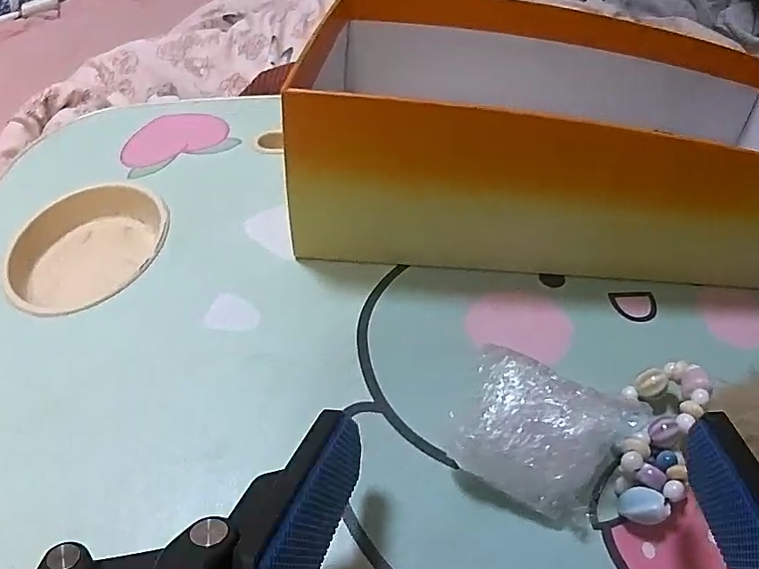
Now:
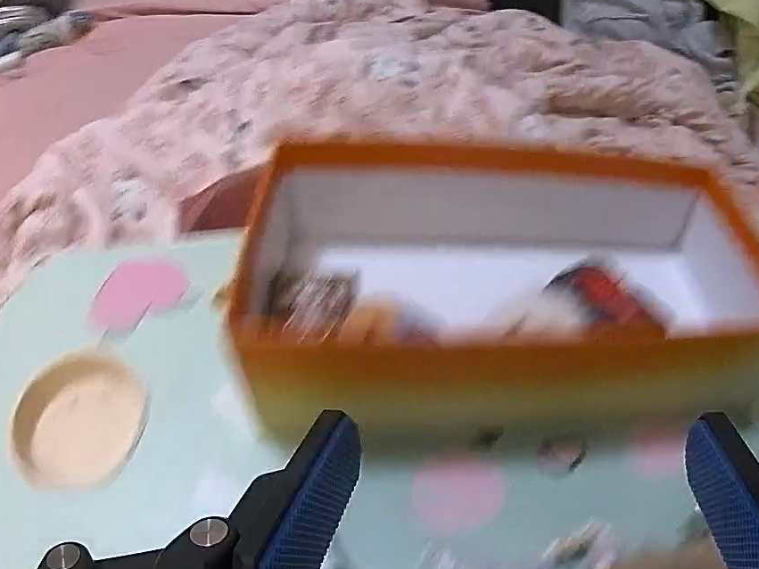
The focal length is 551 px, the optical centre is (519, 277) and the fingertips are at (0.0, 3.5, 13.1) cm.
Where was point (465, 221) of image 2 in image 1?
[524, 89]
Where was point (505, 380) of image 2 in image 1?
[576, 192]
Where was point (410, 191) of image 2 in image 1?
[472, 51]
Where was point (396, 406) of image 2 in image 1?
[454, 220]
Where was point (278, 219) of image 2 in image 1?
[335, 69]
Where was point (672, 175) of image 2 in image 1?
[733, 63]
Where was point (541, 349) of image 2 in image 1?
[621, 152]
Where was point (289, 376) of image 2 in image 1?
[341, 166]
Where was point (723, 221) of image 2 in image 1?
out of view
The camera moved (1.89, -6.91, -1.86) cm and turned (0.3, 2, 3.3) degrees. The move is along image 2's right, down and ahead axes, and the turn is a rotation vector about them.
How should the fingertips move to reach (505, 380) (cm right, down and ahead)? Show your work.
Same point in image 1: (576, 192)
Lens distortion: small
With the camera's turn undone = (576, 192) rotated by (-0.3, -2, -3.3) degrees = (552, 193)
Shift in y = 193 - 380 = -187 px
Pixels from centre = 193 - 277 = -84 px
Depth = (focal length * move down - pixels from centre * move ahead) / shift = (551 * (-6.91) - (-84) * (-1.86)) / (-187) = (-3807.41 - 156.24) / (-187) = -3963.65 / (-187) = 21.2 cm
Right of the camera = (x - centre x) * depth / focal length = (505 - 519) * 21.2 / 551 = -0.5 cm
Down from the camera = (y - centre y) * depth / focal length = (380 - 277) * 21.2 / 551 = 4.0 cm
From the fingertips = (right, down, depth) - fingertips = (-0.5, 4.0, 21.2) - (0.0, 3.5, 13.1) = (-0.5, 0.5, 8.1) cm
Between the fingers? no
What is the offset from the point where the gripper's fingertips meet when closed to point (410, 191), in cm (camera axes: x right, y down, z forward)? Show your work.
Same point in image 1: (472, 51)
Lens distortion: too large to triangulate
Depth: about 29.3 cm
Right of the camera: about -5.9 cm
Down from the camera: about -4.7 cm
From the fingertips = (right, down, depth) - fingertips = (-5.9, -4.7, 29.3) - (0.0, 3.5, 13.1) = (-5.9, -8.2, 16.2) cm
Between the fingers? no
